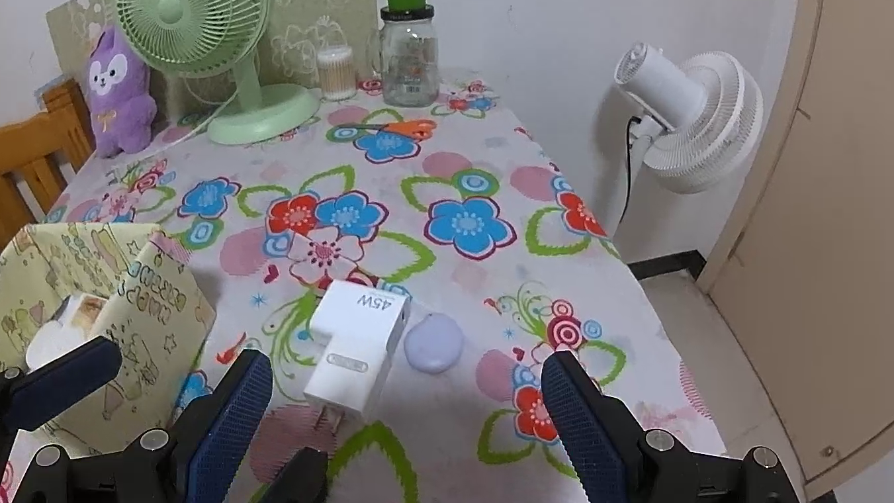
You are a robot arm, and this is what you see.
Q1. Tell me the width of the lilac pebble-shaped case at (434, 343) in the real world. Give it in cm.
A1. roughly 4 centimetres

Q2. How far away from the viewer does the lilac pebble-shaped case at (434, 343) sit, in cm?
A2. Roughly 26 centimetres.

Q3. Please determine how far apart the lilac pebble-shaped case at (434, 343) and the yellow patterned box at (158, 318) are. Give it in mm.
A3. My estimate is 182 millimetres.

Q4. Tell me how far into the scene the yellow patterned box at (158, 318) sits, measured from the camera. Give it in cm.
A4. Maybe 22 centimetres.

